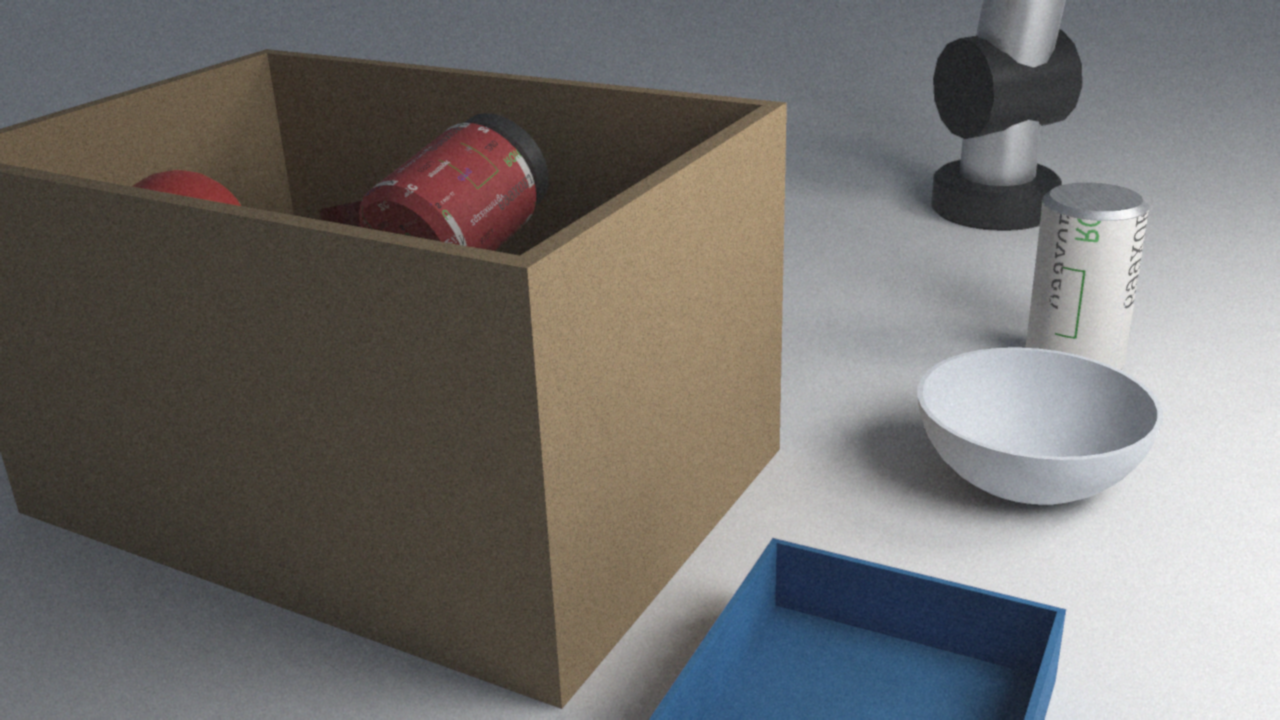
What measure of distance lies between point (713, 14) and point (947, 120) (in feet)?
3.18

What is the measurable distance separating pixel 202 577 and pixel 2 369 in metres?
0.16

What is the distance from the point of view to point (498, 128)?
70.1cm

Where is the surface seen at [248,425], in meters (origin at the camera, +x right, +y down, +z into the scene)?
(-0.189, 0.032, 0.603)

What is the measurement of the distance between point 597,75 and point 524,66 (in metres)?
0.12

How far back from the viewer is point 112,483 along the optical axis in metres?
0.68

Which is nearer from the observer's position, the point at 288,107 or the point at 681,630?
the point at 681,630

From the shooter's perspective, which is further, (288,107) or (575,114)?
(288,107)

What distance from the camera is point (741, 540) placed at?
69.4 cm

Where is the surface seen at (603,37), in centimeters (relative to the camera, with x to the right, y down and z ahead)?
(-5.5, -48.5, 187.8)

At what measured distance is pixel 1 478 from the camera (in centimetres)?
78.0

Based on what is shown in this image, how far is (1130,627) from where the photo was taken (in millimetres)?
616

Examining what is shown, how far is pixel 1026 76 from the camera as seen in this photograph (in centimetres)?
105.5

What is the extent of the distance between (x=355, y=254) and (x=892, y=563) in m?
0.33

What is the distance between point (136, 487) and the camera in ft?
2.21

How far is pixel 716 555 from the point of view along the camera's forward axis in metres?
0.68

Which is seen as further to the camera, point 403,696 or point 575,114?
point 575,114
